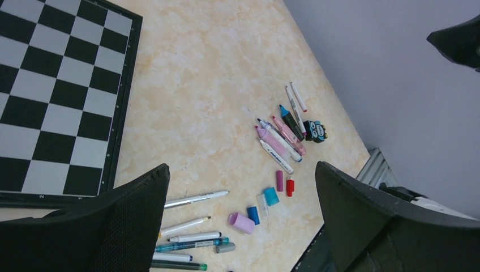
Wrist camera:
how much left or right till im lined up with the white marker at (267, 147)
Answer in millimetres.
Right: 48 mm
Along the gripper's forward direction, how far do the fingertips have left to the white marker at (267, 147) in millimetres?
228 mm
